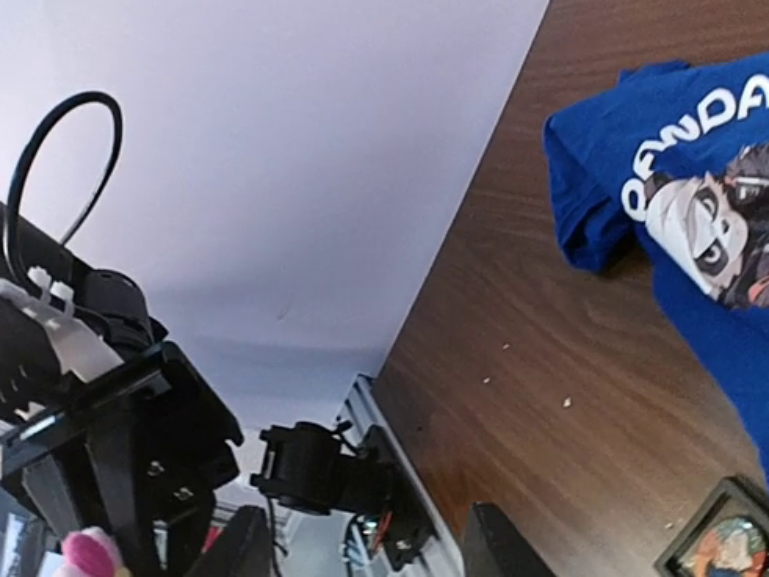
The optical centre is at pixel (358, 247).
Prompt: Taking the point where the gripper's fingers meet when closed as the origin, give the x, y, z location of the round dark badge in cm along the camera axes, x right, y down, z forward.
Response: 19.1, 10.3, 10.4

